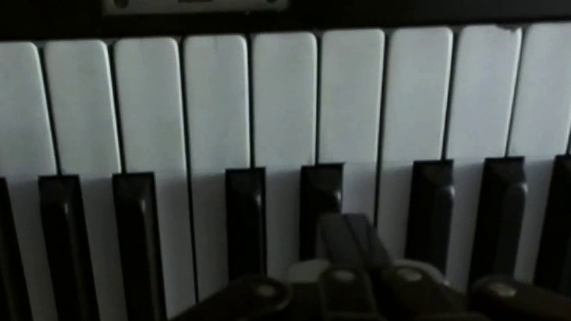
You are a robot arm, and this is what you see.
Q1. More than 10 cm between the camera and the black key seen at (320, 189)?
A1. Yep

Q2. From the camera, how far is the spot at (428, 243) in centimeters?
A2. 21.3 cm

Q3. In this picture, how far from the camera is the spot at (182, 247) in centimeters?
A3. 21.3 cm

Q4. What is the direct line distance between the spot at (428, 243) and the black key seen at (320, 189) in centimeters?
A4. 4.6 cm

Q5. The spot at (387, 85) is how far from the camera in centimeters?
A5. 20.3 cm

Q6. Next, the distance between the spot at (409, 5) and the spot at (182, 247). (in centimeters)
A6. 12.4 cm

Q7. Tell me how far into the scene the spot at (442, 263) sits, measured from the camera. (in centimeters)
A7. 21.7 cm

